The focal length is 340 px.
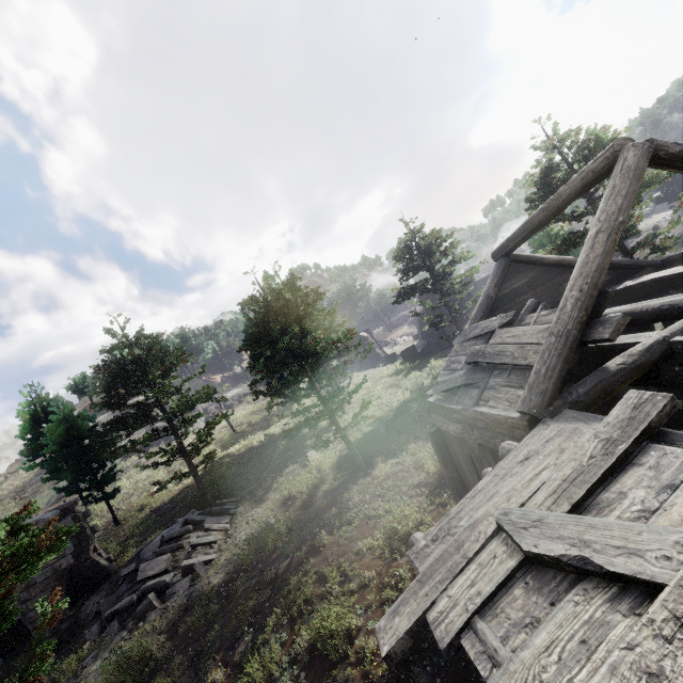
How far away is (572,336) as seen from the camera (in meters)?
5.20

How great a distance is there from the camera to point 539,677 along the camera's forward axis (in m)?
2.30

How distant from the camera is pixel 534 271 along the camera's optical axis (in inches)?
420

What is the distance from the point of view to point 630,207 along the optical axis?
5605 mm

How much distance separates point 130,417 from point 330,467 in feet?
31.7

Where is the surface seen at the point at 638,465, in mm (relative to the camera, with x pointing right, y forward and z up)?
(2789, 3205, -1167)

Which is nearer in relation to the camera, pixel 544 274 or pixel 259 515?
pixel 544 274

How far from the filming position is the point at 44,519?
13.8 meters

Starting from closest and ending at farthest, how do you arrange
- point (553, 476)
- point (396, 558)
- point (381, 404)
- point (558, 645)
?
point (558, 645), point (553, 476), point (396, 558), point (381, 404)

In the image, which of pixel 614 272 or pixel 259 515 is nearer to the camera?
pixel 614 272

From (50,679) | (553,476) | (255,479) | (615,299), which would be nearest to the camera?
(553,476)

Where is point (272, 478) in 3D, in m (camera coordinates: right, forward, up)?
(-3.77, 18.72, -7.52)

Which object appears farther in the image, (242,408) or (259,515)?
(242,408)

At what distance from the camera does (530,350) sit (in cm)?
621

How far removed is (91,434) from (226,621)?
16859 mm

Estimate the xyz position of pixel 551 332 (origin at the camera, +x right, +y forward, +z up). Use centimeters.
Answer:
(333, 542, 14)

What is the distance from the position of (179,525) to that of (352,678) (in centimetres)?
1234

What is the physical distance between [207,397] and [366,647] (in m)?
14.7

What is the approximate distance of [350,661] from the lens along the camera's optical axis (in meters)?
7.29

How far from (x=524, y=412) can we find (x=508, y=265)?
681 cm

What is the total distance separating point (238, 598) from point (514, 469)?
35.1 ft

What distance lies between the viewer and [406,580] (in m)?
8.34

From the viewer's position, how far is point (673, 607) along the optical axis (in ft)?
6.81
